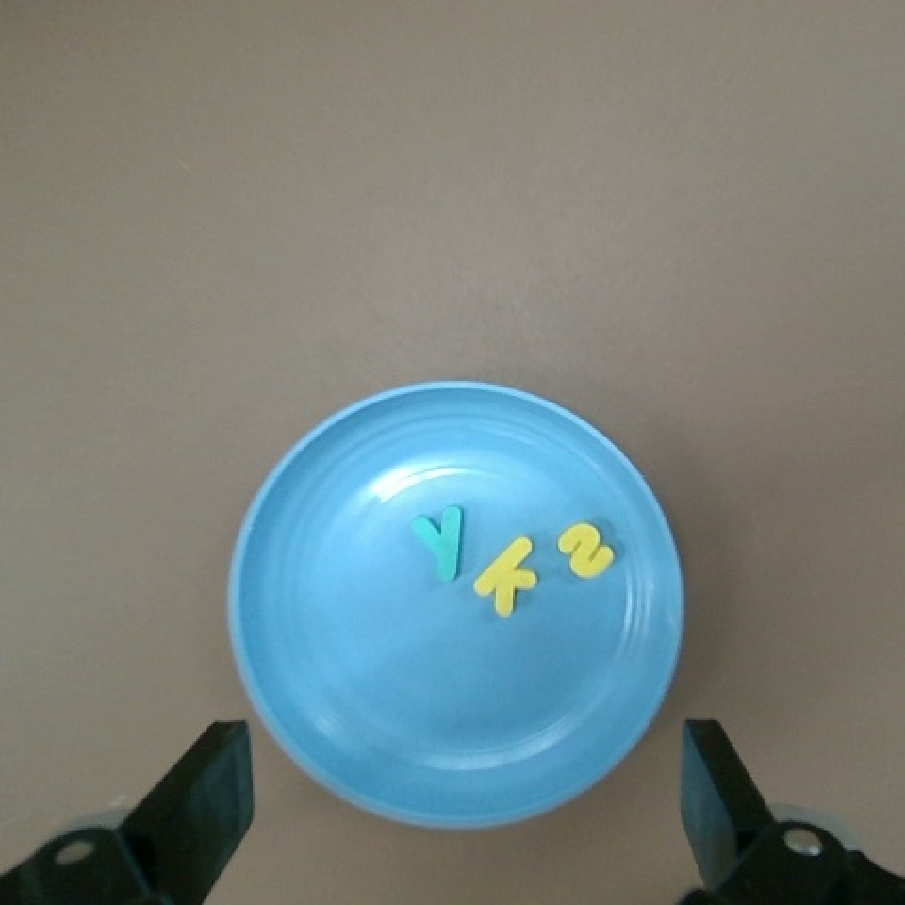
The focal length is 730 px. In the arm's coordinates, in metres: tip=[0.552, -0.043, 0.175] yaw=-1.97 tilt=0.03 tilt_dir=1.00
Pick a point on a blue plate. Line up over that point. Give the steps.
Blue plate: at (361, 717)
Where the gripper would land: (502, 566)
Gap right in the picture: about -0.067 m
Gap up in the picture: about -0.070 m
Picture right, in the arm's axes = (cos(yaw), sin(yaw)) = (cos(-1.97), sin(-1.97)) = (-0.389, -0.921)
Picture up, in the arm's axes = (-sin(yaw), cos(yaw)) = (0.921, -0.389)
Move = gap right * picture right + gap up * picture up = -0.067 * (-0.389, -0.921) + (-0.070) * (0.921, -0.389) = (-0.038, 0.089) m
Goal = tip + move = (0.552, -0.043) + (-0.038, 0.089) = (0.514, 0.046) m
Length of the move = sqrt((-0.038)^2 + 0.089^2) = 0.097 m
Lined up already (within 0.02 m)? 0.097 >= 0.02, so no
